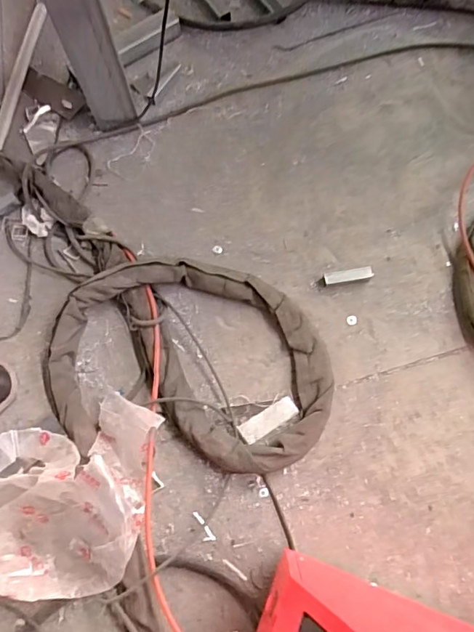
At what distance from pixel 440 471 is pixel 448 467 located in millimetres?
14

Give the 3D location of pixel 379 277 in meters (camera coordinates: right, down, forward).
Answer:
(0.246, -0.067, 0.835)

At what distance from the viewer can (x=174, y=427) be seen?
0.776 meters

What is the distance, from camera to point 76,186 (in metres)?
0.887

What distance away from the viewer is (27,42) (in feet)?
3.083

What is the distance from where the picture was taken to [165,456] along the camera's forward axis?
30.26 inches

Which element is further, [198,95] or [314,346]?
[198,95]

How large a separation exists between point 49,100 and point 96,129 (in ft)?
0.393

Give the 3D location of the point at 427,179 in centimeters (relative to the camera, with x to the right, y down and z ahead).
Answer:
(34.6, -24.9, 87.7)

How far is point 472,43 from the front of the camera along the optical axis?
0.954 metres

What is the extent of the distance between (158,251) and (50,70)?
0.431 m

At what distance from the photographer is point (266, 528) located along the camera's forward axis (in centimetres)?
74.2

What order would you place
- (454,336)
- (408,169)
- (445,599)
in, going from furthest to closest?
1. (408,169)
2. (454,336)
3. (445,599)

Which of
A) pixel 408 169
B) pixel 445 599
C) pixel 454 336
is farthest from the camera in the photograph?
pixel 408 169

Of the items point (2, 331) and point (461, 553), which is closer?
point (461, 553)

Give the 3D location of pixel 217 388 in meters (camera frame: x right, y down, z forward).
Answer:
(-0.032, 0.119, 0.795)

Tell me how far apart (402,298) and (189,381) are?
0.388 meters

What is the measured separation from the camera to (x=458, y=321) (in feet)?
2.665

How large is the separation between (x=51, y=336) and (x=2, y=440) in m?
0.178

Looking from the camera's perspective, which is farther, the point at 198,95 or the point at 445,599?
the point at 198,95

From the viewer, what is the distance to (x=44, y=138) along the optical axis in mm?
910

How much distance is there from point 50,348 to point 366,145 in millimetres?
673

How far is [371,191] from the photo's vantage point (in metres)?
0.876
